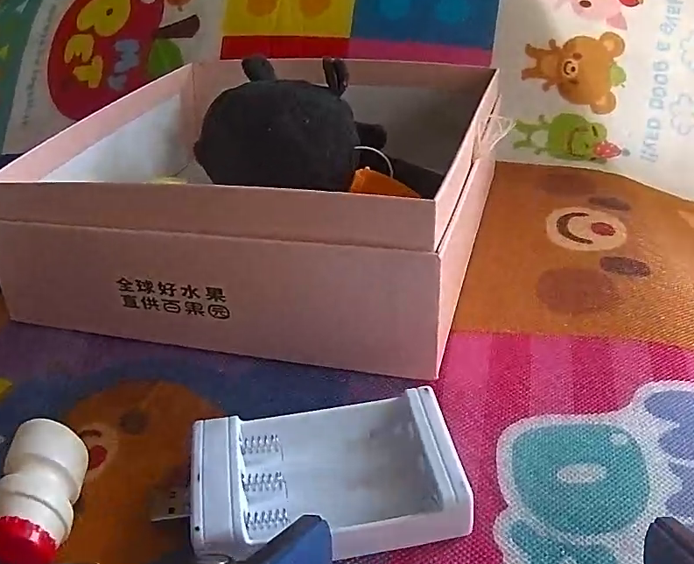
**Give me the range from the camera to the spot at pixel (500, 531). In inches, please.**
6.6

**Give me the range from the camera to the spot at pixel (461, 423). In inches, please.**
8.2

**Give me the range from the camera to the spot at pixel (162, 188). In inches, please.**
8.8

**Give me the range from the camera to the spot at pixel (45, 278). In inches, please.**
10.2

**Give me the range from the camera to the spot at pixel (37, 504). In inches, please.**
6.3

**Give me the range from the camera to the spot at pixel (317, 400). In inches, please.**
8.8

